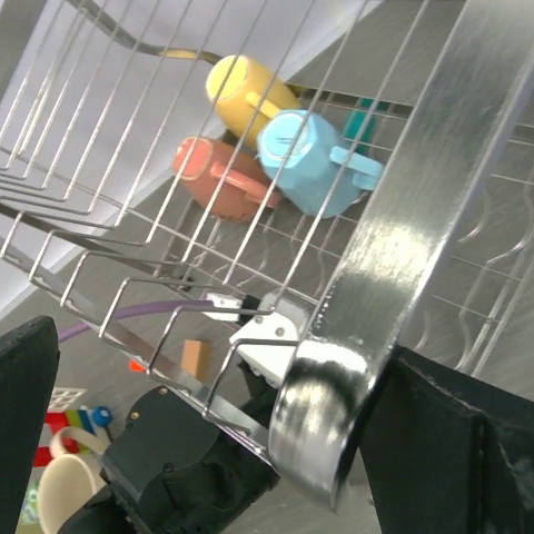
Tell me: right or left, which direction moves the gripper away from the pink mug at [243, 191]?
left

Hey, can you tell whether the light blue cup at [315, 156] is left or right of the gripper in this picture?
right

